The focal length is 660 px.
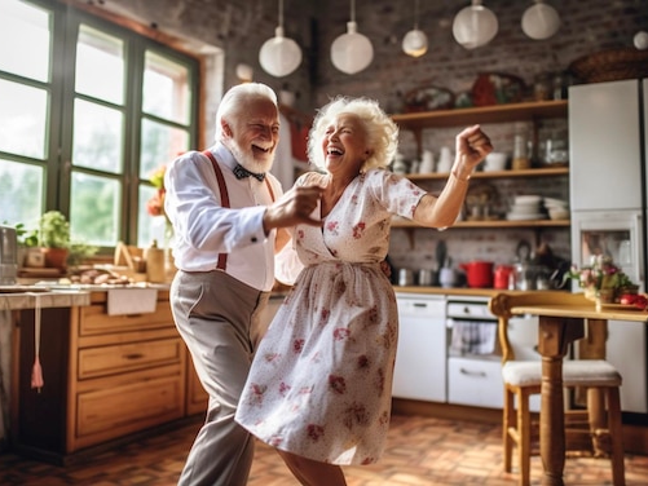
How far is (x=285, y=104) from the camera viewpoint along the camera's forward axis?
542cm

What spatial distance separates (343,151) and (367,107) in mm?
168

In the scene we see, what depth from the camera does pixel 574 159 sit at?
4.30 metres

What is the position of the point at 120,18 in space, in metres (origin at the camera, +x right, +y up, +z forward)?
(-1.33, 1.47, 4.30)

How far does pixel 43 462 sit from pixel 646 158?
12.6 ft

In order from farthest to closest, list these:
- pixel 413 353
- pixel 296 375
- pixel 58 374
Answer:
pixel 413 353 → pixel 58 374 → pixel 296 375

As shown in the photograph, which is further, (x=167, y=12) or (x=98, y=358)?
(x=167, y=12)

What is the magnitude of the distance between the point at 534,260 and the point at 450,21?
210cm

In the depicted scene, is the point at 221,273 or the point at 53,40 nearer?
the point at 221,273

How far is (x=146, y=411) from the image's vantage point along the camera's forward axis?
12.1 feet

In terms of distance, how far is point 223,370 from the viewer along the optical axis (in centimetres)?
189

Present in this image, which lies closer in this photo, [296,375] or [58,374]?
[296,375]

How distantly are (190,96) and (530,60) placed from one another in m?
2.62

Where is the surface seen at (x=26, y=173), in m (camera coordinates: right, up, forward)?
(-1.73, 0.40, 3.80)

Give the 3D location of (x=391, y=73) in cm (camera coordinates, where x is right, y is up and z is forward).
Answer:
(58, 146, 570)

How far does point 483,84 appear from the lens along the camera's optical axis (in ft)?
17.1

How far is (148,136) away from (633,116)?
318cm

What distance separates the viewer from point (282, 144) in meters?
5.26

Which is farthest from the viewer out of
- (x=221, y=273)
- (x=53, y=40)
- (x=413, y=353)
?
(x=413, y=353)

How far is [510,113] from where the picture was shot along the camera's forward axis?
497 centimetres

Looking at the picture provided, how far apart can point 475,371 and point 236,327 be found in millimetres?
2829

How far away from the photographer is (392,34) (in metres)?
5.71

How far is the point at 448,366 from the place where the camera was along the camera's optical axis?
456 cm
